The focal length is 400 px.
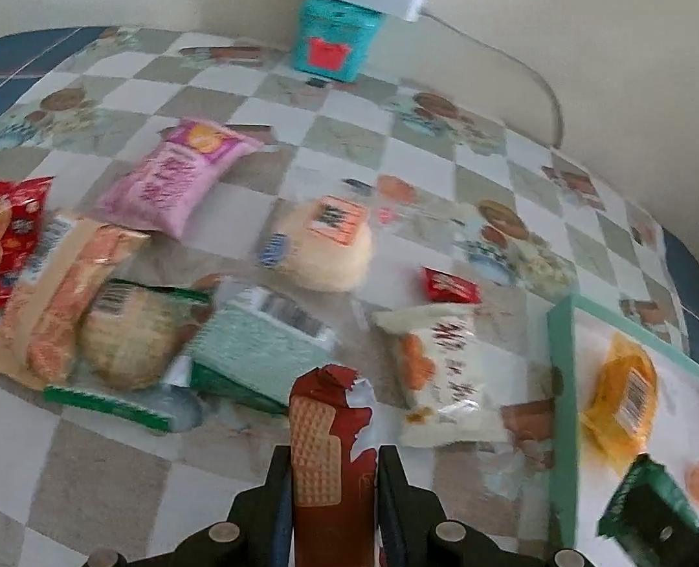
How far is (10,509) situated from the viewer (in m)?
0.12

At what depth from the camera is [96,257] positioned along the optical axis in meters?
0.17

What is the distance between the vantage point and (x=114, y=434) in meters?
0.16

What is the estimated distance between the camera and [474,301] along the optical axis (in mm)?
254

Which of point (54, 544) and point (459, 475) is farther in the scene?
point (459, 475)

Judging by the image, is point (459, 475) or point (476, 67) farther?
point (476, 67)

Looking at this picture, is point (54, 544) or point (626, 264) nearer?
point (54, 544)

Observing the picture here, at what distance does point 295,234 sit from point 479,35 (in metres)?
0.36

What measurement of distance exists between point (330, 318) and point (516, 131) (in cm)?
37.6

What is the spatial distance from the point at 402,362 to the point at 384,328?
0.03 meters

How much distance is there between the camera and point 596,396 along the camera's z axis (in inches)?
9.70

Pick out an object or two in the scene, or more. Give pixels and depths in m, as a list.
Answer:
- teal box (333, 35): 0.345 m
- tray (569, 393): 0.224 m
- brown wafer packet (330, 487): 0.095 m

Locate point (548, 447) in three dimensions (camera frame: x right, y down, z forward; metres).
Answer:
(0.134, 0.102, 0.224)

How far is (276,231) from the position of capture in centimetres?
20.6

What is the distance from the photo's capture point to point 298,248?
0.20m

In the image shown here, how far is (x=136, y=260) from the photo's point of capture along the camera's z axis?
0.22 meters

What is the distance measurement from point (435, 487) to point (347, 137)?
28.1cm

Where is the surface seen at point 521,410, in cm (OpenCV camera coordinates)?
(11.4, 7.9, 23.3)
